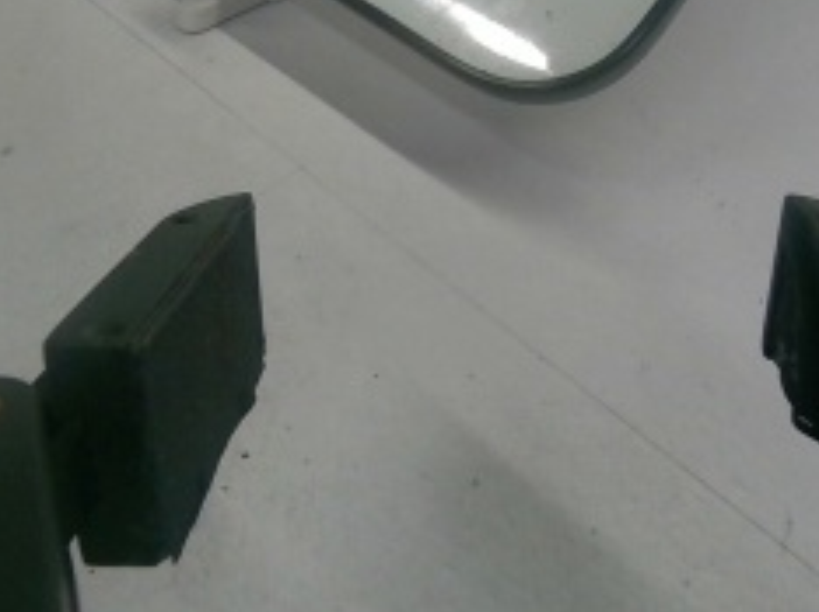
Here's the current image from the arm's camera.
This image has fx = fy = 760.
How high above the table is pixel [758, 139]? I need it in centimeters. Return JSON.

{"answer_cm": 0.0}

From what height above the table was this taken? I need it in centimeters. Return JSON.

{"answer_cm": 14.5}

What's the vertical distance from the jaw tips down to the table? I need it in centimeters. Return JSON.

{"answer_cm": 5.7}

